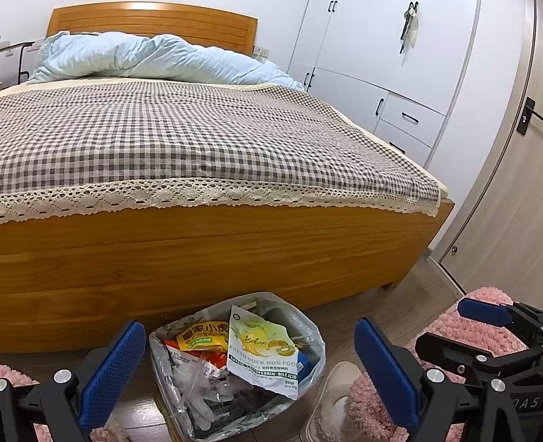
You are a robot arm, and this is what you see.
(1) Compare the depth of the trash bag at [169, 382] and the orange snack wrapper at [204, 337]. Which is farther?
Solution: The orange snack wrapper.
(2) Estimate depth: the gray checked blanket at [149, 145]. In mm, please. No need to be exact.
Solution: 289 millimetres.
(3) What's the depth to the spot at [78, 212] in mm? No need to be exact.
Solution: 245 millimetres.
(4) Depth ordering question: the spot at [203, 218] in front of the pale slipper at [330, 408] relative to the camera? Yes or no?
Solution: Yes.
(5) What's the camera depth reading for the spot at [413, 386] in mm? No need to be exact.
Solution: 66 millimetres.
